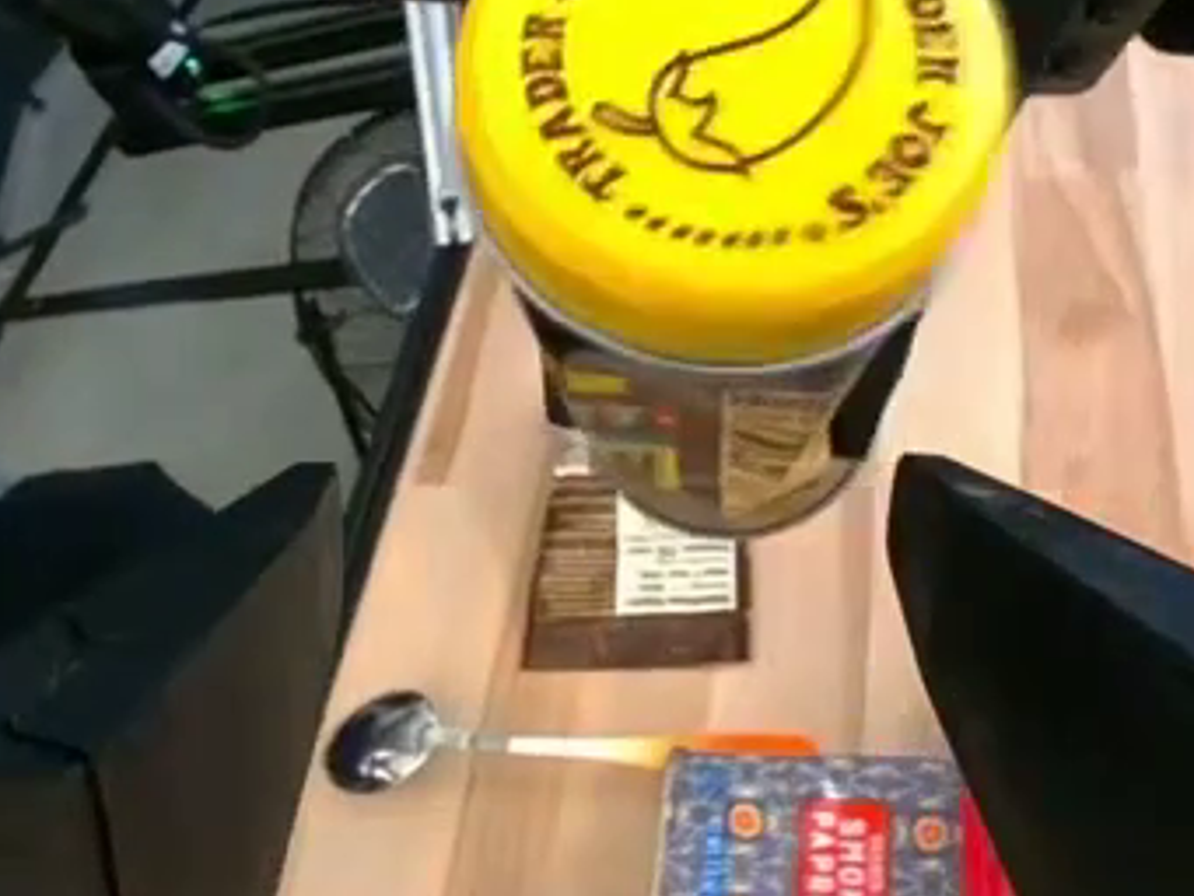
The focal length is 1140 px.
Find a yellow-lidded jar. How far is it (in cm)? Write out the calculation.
Location: (737, 61)
Endpoints: (460, 52), (930, 272)
Apparent size = √((930 - 460)² + (272 - 52)²) = 519 px
Real size ≈ 4.3 cm
Depth = focal length · real size / apparent size = 1140 · 4.3 / 519 = 9.4 cm
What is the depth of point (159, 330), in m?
2.06
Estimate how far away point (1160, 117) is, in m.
0.42
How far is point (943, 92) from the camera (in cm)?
9.2
